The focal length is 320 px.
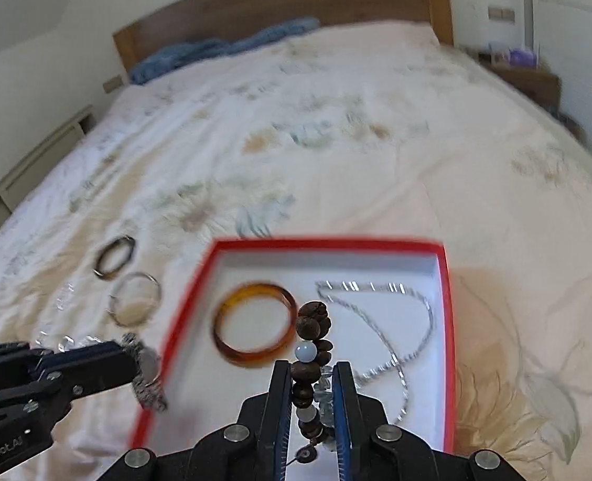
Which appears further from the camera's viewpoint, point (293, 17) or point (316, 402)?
point (293, 17)

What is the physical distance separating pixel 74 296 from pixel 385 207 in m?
0.420

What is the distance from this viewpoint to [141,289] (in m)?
0.338

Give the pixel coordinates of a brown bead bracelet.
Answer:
(311, 333)

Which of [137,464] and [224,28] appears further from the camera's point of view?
[224,28]

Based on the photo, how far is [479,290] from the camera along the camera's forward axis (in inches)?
9.08

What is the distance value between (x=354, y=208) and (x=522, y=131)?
343mm

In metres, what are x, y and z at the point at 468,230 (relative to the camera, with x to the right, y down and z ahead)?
(0.163, -0.014, 0.277)

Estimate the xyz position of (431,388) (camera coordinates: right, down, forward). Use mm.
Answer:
(95, 101, 194)

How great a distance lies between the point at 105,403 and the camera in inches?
9.51

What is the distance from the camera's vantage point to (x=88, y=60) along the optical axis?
1.600 m

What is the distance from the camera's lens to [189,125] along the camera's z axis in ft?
2.418

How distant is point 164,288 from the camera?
0.332 meters

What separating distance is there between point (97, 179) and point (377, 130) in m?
0.638

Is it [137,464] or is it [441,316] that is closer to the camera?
[137,464]

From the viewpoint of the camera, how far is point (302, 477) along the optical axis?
16.9cm

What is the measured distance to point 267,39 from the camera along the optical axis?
3.979 ft

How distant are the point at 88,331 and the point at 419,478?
1.259 feet
